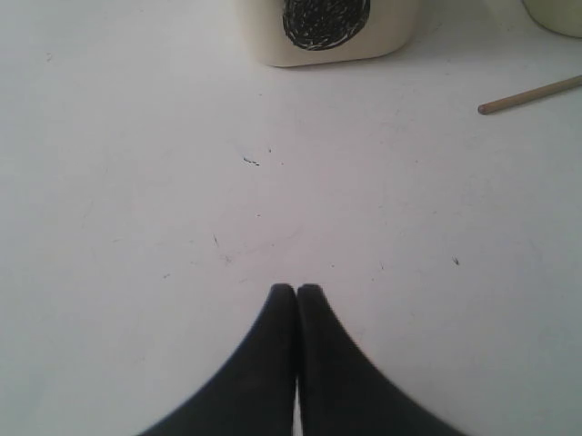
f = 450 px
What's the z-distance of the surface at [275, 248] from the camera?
25.5 centimeters

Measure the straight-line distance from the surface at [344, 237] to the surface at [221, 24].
27.0 centimeters

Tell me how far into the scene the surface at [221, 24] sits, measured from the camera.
42.6 centimeters

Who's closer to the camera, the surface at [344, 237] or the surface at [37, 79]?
The surface at [344, 237]

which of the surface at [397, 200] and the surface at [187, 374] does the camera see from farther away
The surface at [397, 200]

